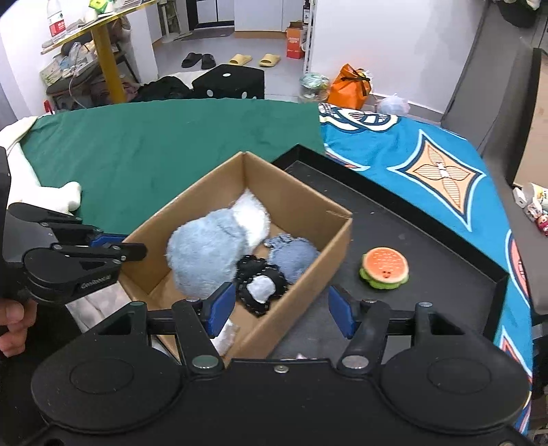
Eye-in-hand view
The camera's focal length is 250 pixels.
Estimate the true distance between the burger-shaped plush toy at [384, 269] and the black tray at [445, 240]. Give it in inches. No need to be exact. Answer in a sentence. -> It comes to 5 inches.
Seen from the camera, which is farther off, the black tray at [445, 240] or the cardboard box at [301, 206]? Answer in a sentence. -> I think the black tray.
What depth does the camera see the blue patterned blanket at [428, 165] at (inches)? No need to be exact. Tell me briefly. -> Somewhere near 17 inches.
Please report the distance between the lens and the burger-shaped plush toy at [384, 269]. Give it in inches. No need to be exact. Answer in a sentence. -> It's 11 inches away.
